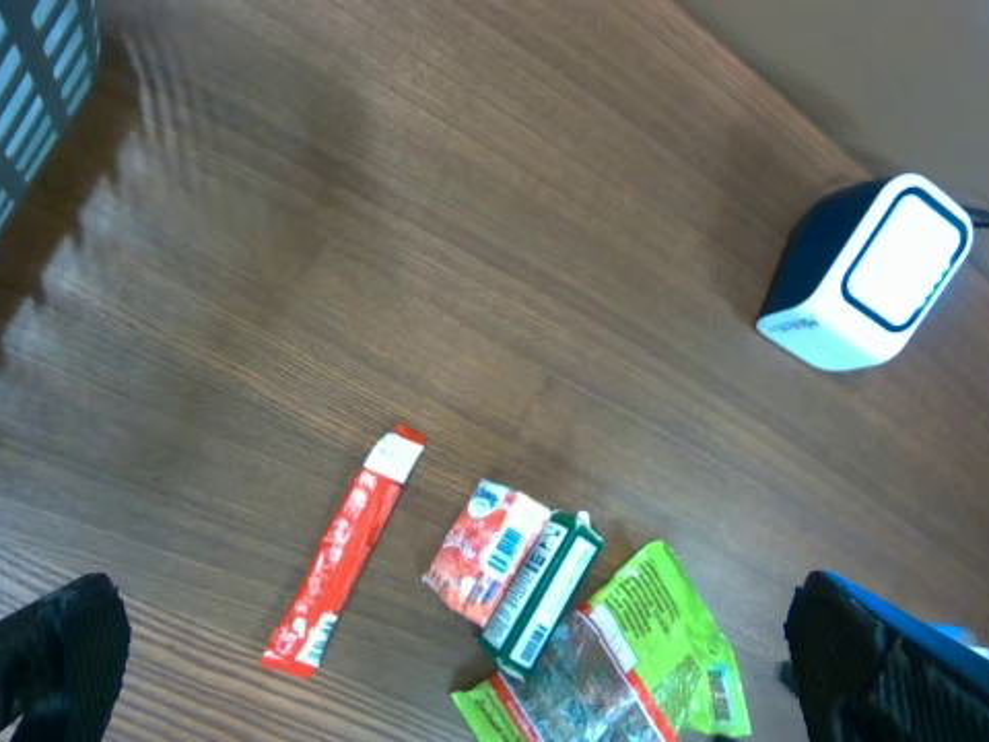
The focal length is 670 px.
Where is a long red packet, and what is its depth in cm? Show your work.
Position in the image: (297, 646)
Edges: (286, 670), (404, 425)
Size in the image = √((404 - 286)² + (670 - 425)²) = 272 px
Actual size ≈ 15.2 cm
Distance from the camera = focal length · actual size / size in the image = 670 · 15.2 / 272 = 37.4 cm
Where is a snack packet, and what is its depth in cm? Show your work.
Position in the image: (497, 526)
Edges: (451, 606), (518, 493)
Size in the image = √((518 - 451)² + (606 - 493)²) = 131 px
Actual size ≈ 7.2 cm
Distance from the camera = focal length · actual size / size in the image = 670 · 7.2 / 131 = 36.8 cm
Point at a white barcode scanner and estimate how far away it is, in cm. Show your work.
Position in the image: (878, 248)
Edges: (819, 202), (926, 311)
Size in the image = √((926 - 819)² + (311 - 202)²) = 153 px
Actual size ≈ 10.3 cm
Distance from the camera = focal length · actual size / size in the image = 670 · 10.3 / 153 = 45.1 cm
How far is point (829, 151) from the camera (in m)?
0.521
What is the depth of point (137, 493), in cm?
35.3
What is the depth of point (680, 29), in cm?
47.3
